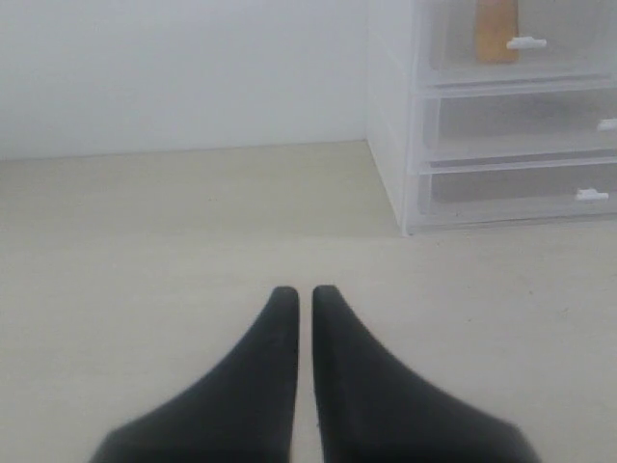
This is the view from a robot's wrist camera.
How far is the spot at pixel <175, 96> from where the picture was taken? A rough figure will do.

About 64cm.

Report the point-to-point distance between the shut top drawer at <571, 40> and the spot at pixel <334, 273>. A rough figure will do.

The distance is about 28cm.

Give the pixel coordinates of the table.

<146, 242>

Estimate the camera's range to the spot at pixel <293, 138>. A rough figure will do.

The spot at pixel <293, 138> sits about 68cm away.

